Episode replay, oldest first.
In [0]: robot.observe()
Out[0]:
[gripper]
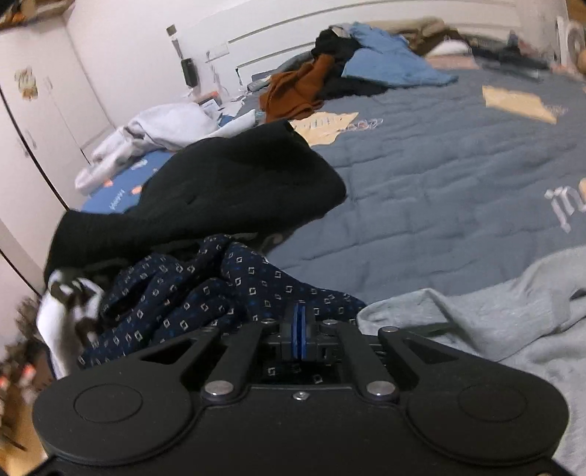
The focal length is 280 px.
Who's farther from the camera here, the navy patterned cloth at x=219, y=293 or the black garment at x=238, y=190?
The black garment
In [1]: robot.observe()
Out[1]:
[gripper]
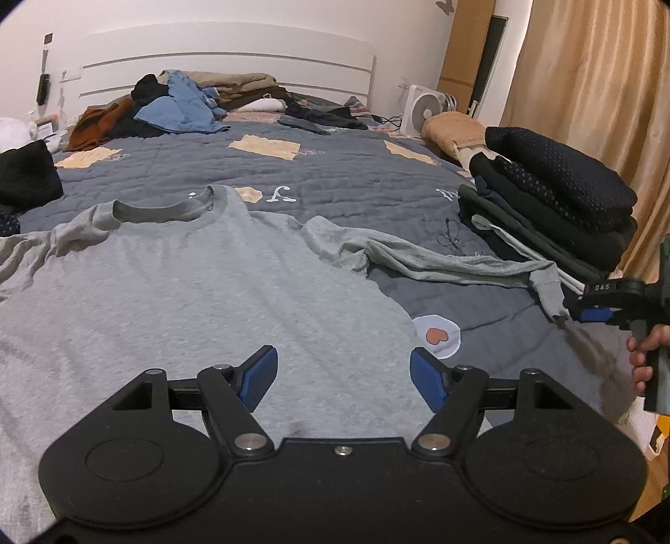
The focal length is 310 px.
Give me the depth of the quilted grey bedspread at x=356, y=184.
About 65 cm
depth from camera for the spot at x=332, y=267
About 38 cm
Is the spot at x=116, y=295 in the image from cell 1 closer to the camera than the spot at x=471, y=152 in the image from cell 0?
Yes
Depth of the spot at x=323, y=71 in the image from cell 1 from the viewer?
About 154 cm
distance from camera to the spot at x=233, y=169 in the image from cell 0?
About 37 cm
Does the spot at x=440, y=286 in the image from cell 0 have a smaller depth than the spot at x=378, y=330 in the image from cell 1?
Yes
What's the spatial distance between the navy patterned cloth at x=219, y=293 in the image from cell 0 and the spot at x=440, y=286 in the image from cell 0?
About 20 cm
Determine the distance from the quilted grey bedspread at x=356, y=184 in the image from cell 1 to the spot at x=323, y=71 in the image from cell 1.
About 133 cm
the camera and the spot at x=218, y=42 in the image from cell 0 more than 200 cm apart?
No
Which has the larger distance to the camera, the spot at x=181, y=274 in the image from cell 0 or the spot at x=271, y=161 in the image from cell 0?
The spot at x=271, y=161 in the image from cell 0
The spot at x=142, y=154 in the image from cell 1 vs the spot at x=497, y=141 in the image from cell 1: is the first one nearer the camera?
No
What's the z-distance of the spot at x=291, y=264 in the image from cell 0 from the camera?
About 32 cm
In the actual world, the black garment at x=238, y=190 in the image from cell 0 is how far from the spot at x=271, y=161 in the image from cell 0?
About 6 cm
